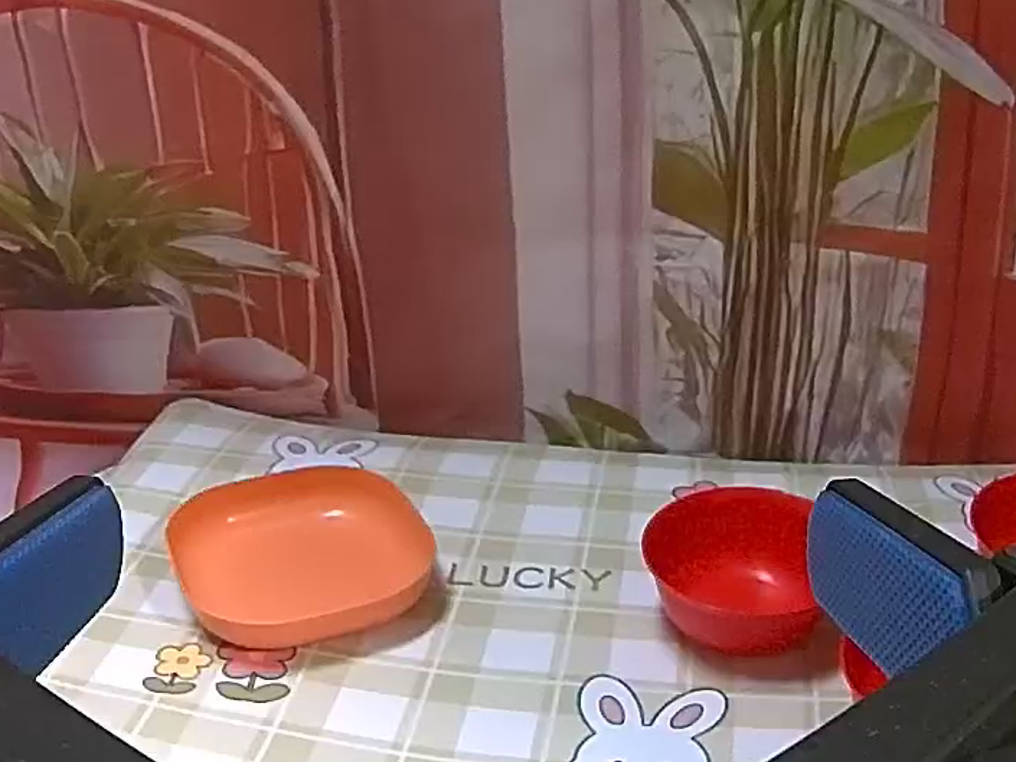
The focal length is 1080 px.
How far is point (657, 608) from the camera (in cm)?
56.9
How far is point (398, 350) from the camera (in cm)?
78.8
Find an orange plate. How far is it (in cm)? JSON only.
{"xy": [300, 556], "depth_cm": 61.4}
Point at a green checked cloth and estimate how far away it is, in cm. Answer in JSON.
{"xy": [460, 693], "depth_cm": 51.1}
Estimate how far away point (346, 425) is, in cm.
82.6
